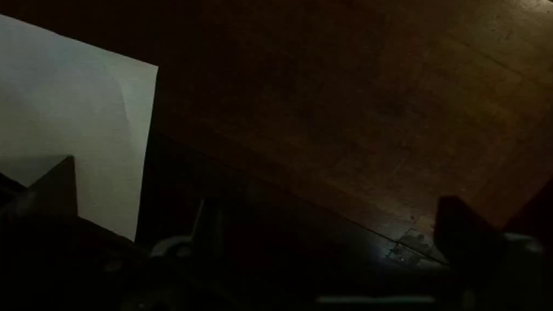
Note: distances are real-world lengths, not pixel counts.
- The spot at pixel <116, 54> and the spot at pixel <39, 200>: distance?
- ~22.2 cm
- Quick one: depth of the spot at pixel <343, 72>?
- ~46.4 cm
- Camera distance of the spot at pixel <116, 54>?
- ~49.6 cm
- Please report how much more distance separates the camera from the spot at pixel <5, 149> than from the spot at pixel <200, 25>.
- ~14.0 cm
- Give the depth of the spot at pixel <442, 126> relative to the camera.
- ~47.7 cm
- I need the actual distance from the spot at pixel <442, 126> to the spot at pixel <522, 194>, not the on-screen one.
- ~13.7 cm
- What's the z-distance of the spot at pixel <39, 200> from the camera?
- ~51.9 cm
- Give the depth of the spot at pixel <522, 194> relative to the camera.
- ~50.4 cm
